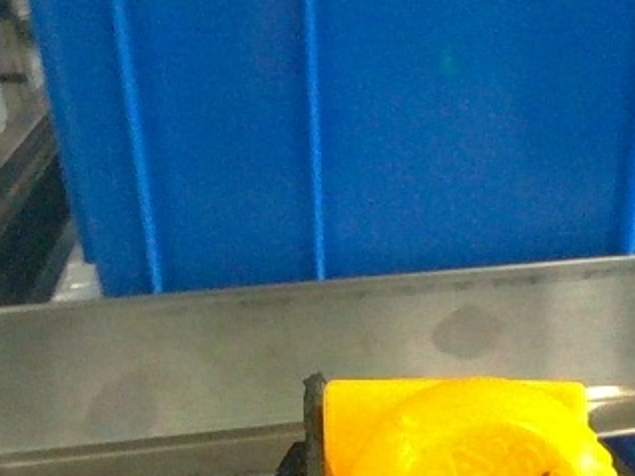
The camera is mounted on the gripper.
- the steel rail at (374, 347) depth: 0.33 m
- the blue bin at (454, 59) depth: 0.30 m
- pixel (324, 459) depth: 0.08 m
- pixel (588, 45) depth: 0.31 m
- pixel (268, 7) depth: 0.29 m
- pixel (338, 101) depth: 0.30 m
